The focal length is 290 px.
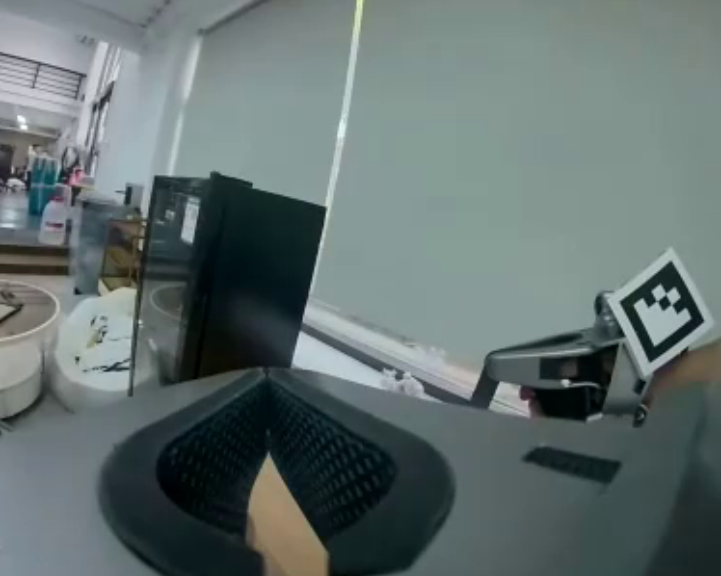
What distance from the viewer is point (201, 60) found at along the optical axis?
1740mm

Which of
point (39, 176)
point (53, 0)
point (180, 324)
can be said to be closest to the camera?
point (180, 324)

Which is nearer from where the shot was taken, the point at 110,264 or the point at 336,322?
the point at 336,322

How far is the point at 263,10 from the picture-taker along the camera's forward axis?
1380mm

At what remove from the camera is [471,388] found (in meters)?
1.23

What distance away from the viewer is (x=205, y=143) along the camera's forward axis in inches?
68.88

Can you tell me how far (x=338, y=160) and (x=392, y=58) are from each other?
53.5 centimetres

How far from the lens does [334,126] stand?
49.79 inches

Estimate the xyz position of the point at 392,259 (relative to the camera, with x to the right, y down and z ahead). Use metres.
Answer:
(0.129, -0.114, 1.211)

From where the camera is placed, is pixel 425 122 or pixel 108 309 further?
pixel 108 309

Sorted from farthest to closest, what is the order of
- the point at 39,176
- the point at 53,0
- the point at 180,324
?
1. the point at 39,176
2. the point at 53,0
3. the point at 180,324

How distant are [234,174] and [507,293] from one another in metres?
1.60

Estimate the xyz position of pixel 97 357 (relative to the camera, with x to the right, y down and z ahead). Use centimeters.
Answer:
(-112.3, 37.4, 96.1)

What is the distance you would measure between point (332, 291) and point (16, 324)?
4.213ft

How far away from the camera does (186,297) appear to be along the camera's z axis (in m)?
0.56

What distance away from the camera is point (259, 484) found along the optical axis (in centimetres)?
54.8

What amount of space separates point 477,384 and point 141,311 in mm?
1187

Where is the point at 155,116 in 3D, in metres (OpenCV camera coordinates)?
(-1.742, -1.505, 1.832)

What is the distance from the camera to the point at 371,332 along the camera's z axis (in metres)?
1.43

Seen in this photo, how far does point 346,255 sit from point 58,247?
294.7cm

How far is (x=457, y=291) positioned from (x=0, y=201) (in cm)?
598.9

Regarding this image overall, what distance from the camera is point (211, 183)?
1.625 ft
